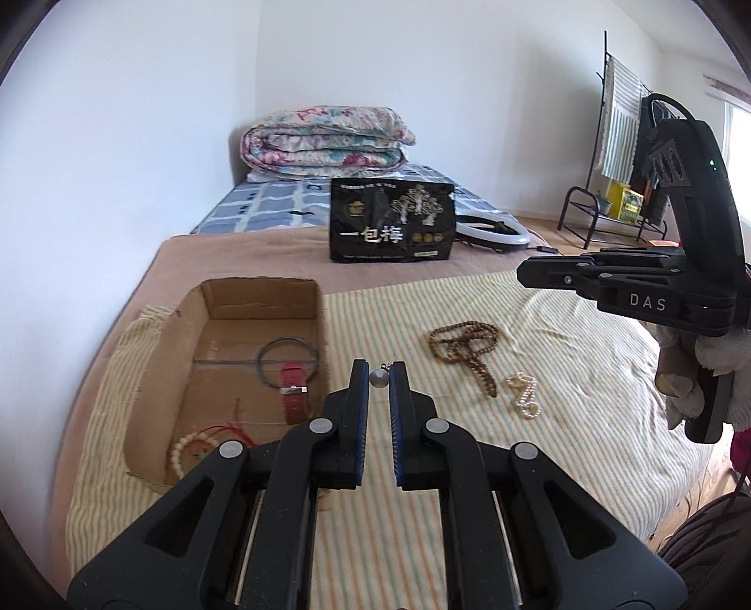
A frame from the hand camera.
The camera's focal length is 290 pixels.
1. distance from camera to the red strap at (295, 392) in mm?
around 223 mm
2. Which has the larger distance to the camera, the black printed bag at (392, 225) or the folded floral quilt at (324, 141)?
the folded floral quilt
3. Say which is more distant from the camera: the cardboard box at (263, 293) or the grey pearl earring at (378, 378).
the cardboard box
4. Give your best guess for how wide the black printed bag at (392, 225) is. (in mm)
around 151 mm
